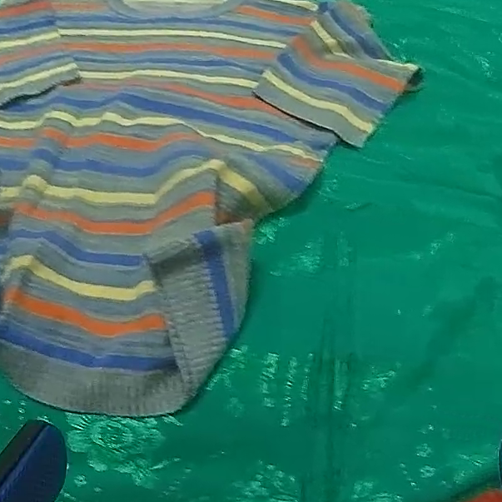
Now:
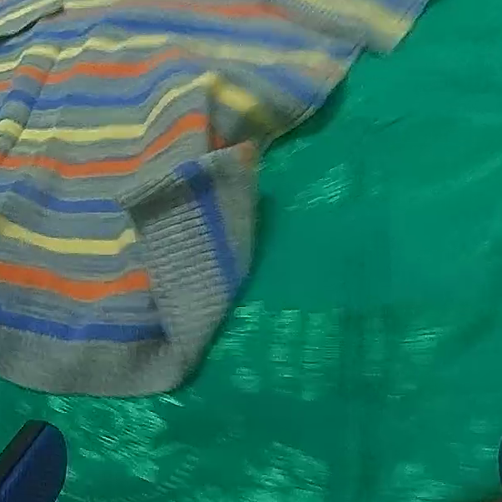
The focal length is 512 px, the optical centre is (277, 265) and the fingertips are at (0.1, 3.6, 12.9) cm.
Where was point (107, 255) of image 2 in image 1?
[125, 301]
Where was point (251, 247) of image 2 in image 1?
[245, 302]
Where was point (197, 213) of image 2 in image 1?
[205, 272]
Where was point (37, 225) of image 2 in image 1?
[65, 270]
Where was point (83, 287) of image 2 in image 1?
[104, 325]
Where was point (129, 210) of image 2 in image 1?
[150, 265]
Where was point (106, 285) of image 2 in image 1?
[123, 324]
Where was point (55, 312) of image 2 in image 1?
[79, 343]
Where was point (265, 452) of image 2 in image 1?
[249, 468]
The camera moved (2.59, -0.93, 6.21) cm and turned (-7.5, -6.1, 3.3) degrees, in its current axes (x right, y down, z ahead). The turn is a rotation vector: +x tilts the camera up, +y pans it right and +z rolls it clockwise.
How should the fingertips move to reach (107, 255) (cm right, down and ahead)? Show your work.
Match in image 1: (125, 301)
Lens distortion: small
Without the rotation = (125, 301) rotated by (7.5, 6.1, -3.3) degrees = (183, 241)
Shift in x = 183 − 107 = 76 px
Pixels from centre = 183 − 277 = -94 px
Depth = (focal length × move right − pixels from centre × move ahead) / shift = (512 × 2.59 − (-94) × 6.21) / 76 = (1326.08 − (-583.74)) / 76 = 1909.82 / 76 = 25.1 cm
Right of the camera ≈ -8.7 cm
Down from the camera ≈ -0.5 cm
From the fingertips = (right, down, depth) − fingertips = (-8.7, -0.5, 25.1) − (0.1, 3.6, 12.9) = (-8.8, -4.1, 12.2) cm
Between the fingers? no
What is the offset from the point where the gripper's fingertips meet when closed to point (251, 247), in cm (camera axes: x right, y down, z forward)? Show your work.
Match in image 1: (245, 302)
Lens distortion: small
Without the rotation = (245, 302) rotated by (7.5, 6.1, -3.3) degrees = (300, 235)
Shift in x = 300 − 251 = 49 px
Pixels from centre = 300 − 277 = 23 px
Depth = (focal length × move right − pixels from centre × move ahead) / shift = (512 × 2.59 − 23 × 6.21) / 49 = (1326.08 − 142.83) / 49 = 1183.25 / 49 = 24.1 cm
Right of the camera = (x − centre x) × depth / focal length = (251 − 277) × 24.1 / 512 = -1.2 cm
Down from the camera = (y − centre y) × depth / focal length = (247 − 265) × 24.1 / 512 = -0.8 cm
From the fingertips = (right, down, depth) − fingertips = (-1.2, -0.8, 24.1) − (0.1, 3.6, 12.9) = (-1.3, -4.4, 11.2) cm
Between the fingers? no
